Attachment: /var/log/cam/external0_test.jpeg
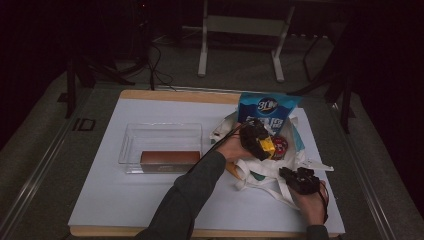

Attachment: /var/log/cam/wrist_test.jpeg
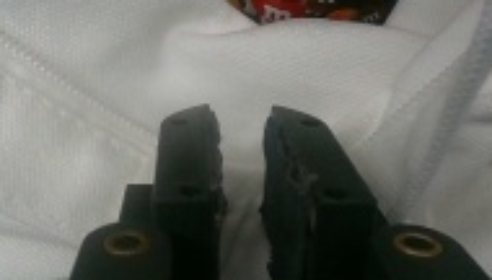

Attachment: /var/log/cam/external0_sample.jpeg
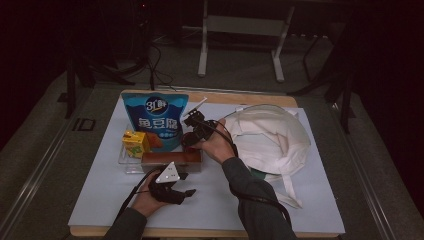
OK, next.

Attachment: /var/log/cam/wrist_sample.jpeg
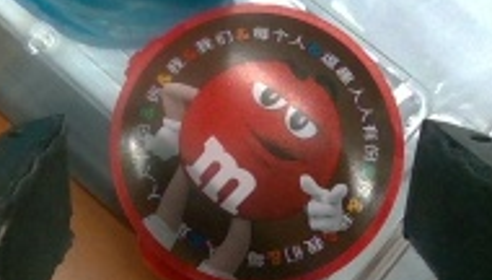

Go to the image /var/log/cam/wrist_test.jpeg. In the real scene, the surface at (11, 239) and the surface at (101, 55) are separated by 4.1 cm, point to point.
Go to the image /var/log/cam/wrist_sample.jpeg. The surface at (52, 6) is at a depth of 16.3 cm.
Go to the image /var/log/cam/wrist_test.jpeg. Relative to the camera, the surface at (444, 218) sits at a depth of 10.1 cm.
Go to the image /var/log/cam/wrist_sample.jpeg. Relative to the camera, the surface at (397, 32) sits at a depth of 21.6 cm.
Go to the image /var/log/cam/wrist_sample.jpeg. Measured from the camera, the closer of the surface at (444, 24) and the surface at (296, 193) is the surface at (296, 193).
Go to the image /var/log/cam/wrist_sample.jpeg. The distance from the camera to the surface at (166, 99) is 9.6 cm.
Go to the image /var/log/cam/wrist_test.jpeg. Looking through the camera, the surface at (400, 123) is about 9.7 cm away.
